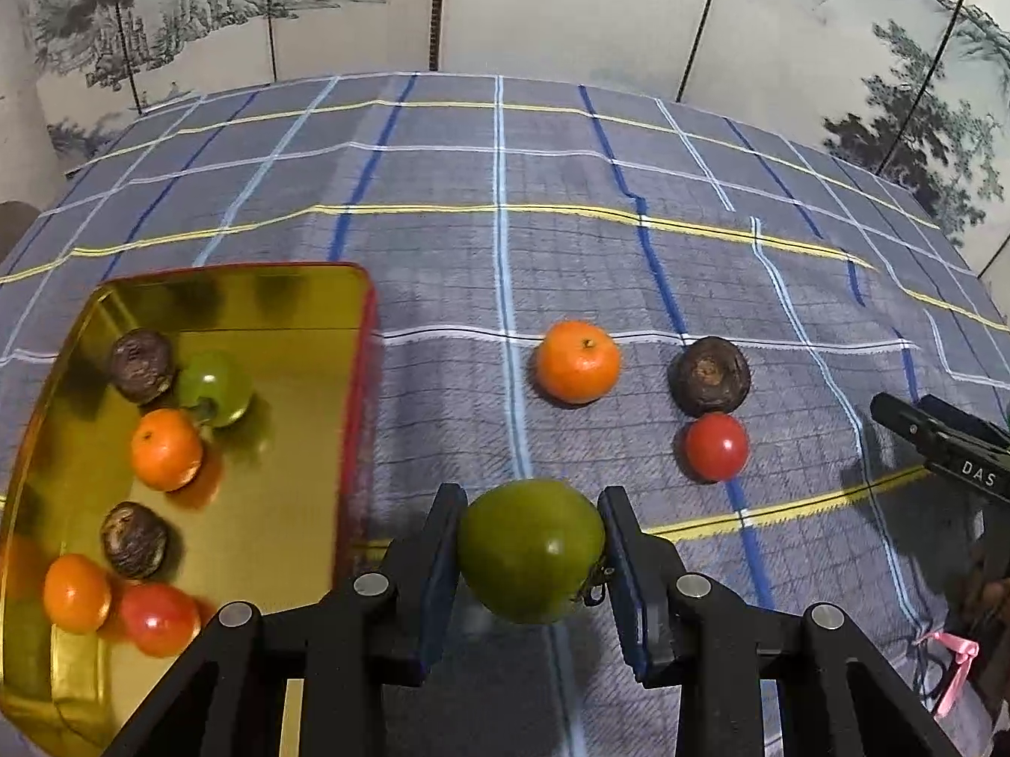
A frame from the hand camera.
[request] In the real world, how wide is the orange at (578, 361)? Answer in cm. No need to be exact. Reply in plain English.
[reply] The orange at (578, 361) measures 4 cm across.
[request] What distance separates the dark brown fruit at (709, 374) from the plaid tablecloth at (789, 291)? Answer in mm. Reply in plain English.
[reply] The dark brown fruit at (709, 374) and the plaid tablecloth at (789, 291) sit about 148 mm from each other.
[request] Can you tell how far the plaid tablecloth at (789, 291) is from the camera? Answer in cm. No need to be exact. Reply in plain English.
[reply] The plaid tablecloth at (789, 291) appears at a camera distance of 30 cm.
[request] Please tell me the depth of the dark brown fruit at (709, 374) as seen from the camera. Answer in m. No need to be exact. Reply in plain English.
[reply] The dark brown fruit at (709, 374) lies at roughly 0.22 m from the camera.
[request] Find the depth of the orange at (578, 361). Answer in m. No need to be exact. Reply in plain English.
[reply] The z-distance from the camera to the orange at (578, 361) is 0.20 m.
